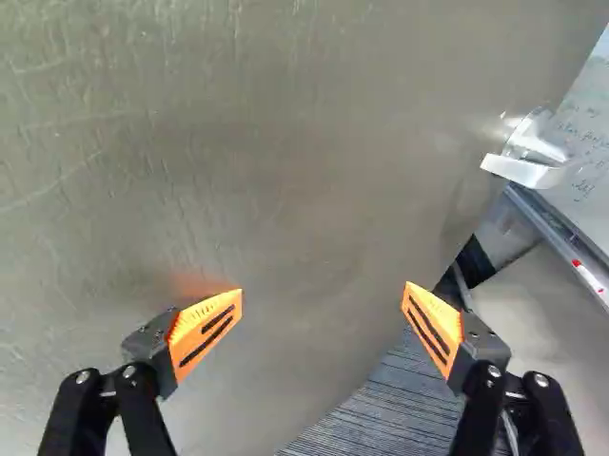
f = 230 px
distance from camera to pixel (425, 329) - 148 mm
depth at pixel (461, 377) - 114 mm
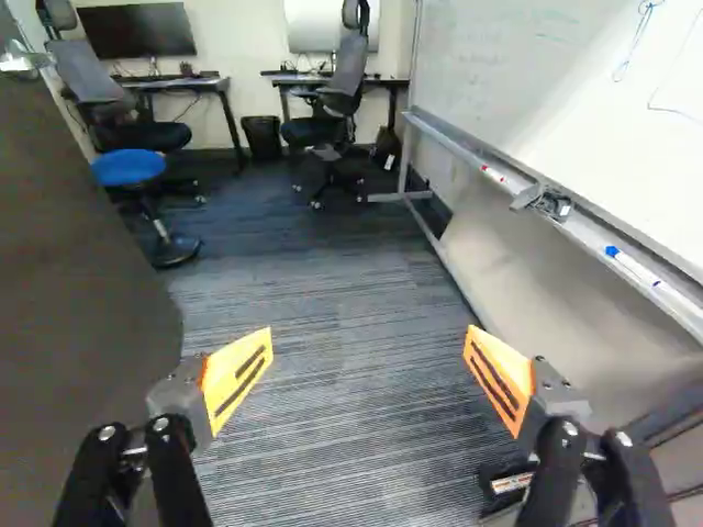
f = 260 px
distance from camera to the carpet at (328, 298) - 1382 mm
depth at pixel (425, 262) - 1614 mm
